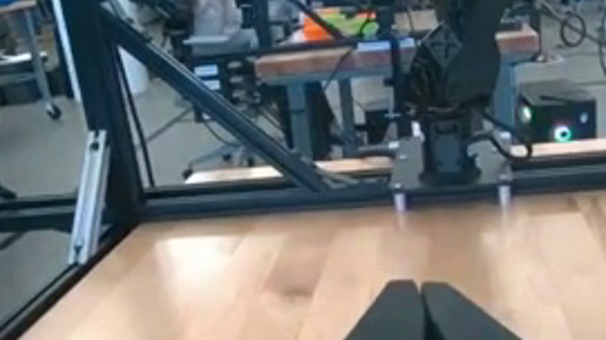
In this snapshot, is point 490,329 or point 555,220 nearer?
point 490,329

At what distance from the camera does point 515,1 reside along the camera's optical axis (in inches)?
25.01

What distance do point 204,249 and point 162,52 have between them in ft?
0.798

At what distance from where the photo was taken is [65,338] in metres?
0.626

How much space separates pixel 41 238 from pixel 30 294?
0.662 ft

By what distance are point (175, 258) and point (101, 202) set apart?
0.115m

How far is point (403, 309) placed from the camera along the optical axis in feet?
0.302

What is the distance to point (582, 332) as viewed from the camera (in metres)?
0.489

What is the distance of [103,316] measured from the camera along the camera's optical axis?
0.662m

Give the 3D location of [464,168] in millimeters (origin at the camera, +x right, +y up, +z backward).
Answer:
(177, 1, -788)

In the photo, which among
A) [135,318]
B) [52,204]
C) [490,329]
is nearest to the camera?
[490,329]

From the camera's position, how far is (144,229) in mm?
912

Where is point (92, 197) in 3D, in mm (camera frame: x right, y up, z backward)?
(-232, -32, -826)

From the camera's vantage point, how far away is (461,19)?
0.661m

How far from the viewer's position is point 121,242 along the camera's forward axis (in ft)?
2.878

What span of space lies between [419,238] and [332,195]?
0.170m

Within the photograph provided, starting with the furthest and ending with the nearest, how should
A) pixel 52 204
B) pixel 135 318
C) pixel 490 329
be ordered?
pixel 52 204 → pixel 135 318 → pixel 490 329

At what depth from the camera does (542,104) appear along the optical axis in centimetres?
322.7

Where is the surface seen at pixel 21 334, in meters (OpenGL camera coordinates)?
(-0.247, -0.145, -0.652)

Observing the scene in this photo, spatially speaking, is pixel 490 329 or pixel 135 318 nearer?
pixel 490 329

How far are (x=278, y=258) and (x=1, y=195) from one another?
46.5 centimetres

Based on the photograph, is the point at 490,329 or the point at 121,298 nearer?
the point at 490,329
